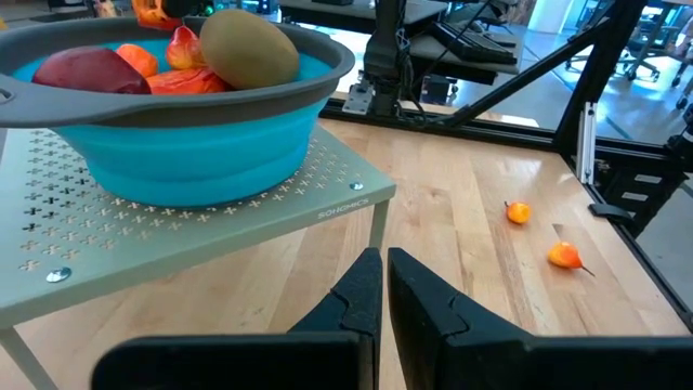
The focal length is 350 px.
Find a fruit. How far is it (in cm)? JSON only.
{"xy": [249, 50], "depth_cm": 23.3}
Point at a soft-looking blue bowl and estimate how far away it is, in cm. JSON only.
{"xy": [186, 151], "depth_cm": 15.9}
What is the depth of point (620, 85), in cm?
401.1
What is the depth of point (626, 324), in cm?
35.6
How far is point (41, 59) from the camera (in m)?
0.212
